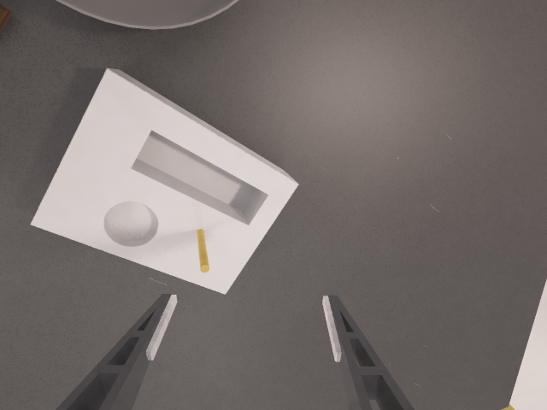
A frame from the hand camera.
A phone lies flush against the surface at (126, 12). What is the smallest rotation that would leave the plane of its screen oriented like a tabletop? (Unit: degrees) 58°
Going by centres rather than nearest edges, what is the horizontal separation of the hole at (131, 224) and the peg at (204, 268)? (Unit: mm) 45 mm
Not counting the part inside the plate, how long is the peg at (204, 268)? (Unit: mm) 47 mm
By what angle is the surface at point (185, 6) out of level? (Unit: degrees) 53°
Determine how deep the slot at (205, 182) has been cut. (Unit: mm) 27 mm
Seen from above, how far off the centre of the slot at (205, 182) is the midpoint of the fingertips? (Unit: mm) 39 mm
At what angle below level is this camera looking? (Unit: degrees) 63°
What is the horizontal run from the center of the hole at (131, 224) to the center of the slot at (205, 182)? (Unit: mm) 56 mm
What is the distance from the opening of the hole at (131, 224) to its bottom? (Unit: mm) 9 mm
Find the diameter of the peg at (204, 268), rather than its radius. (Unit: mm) 5 mm
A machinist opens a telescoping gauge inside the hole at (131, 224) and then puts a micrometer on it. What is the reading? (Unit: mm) 33 mm
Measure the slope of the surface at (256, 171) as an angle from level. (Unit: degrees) 0°
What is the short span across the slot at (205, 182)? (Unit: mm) 28 mm
